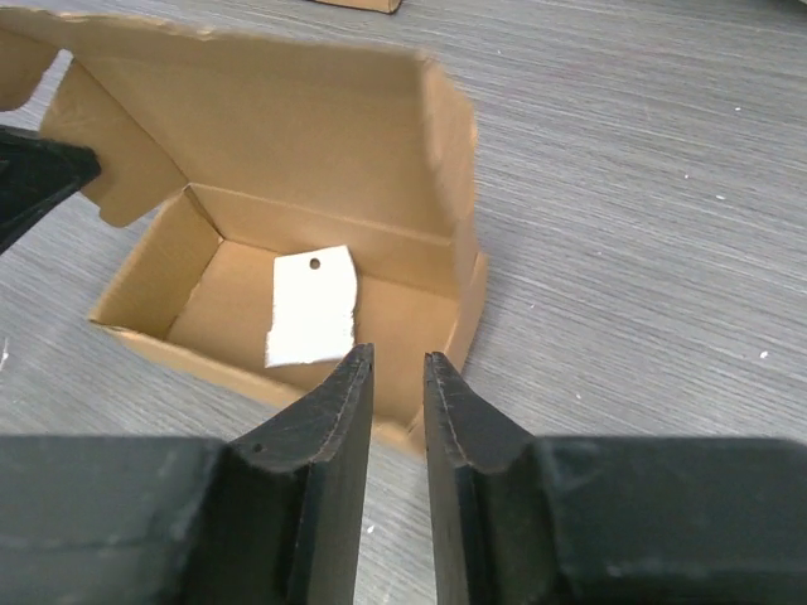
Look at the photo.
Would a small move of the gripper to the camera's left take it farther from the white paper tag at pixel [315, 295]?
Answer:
no
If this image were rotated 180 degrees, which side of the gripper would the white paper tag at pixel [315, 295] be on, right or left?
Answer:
right
